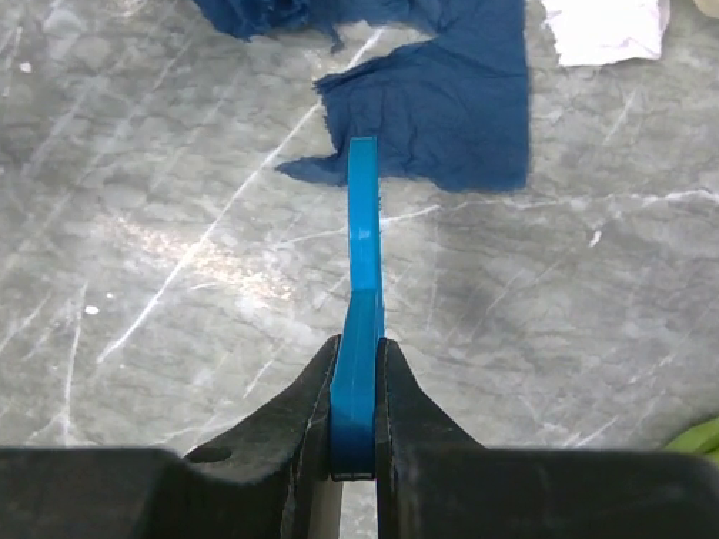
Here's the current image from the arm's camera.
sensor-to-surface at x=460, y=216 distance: 29.6 centimeters
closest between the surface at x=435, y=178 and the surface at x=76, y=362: The surface at x=435, y=178
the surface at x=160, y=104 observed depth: 31.5 centimeters
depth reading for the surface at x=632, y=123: 27.5 centimeters
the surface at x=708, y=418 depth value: 29.0 centimeters
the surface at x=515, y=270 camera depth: 29.6 centimeters
